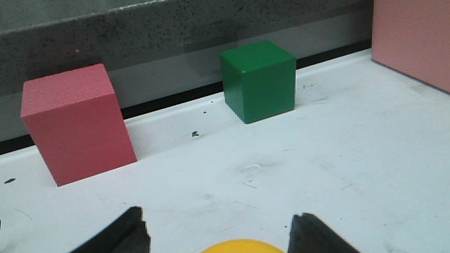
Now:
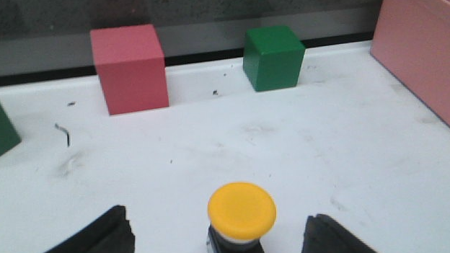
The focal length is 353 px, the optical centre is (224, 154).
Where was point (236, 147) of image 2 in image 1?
[231, 195]
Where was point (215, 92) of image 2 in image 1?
[194, 133]
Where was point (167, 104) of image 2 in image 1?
[134, 159]
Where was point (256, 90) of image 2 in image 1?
[246, 122]
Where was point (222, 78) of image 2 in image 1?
[201, 116]
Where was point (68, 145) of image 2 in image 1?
out of view
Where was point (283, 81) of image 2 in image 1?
[277, 104]
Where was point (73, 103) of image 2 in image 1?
[11, 179]
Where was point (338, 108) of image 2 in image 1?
[355, 124]
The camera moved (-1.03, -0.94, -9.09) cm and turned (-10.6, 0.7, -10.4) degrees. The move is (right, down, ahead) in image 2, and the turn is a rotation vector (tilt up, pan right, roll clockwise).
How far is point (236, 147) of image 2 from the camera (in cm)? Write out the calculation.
Same point in image 1: (231, 195)
Lens distortion: small
Corrected for the turn = (231, 195) rotated by (10.6, -0.7, 10.4) degrees = (225, 130)
Parallax in y = 130 - 147 = -17 px
Pixels from centre = 130 - 154 = -24 px
Depth = (focal length * move down - pixels from centre * move ahead) / parallax = (353 * (-0.94) - (-24) * (-9.09)) / (-17) = (-331.82 - 218.16) / (-17) = -549.98 / (-17) = 32.4 cm
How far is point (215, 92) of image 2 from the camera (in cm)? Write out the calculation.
Same point in image 1: (194, 133)
Lens distortion: small
Corrected for the turn = (194, 133) rotated by (10.6, -0.7, 10.4) degrees = (199, 61)
Parallax in y = 61 - 92 = -31 px
Pixels from centre = 61 - 154 = -93 px
Depth = (focal length * move down - pixels from centre * move ahead) / parallax = (353 * (-0.94) - (-93) * (-9.09)) / (-31) = (-331.82 - 845.37) / (-31) = -1177.19 / (-31) = 38.0 cm
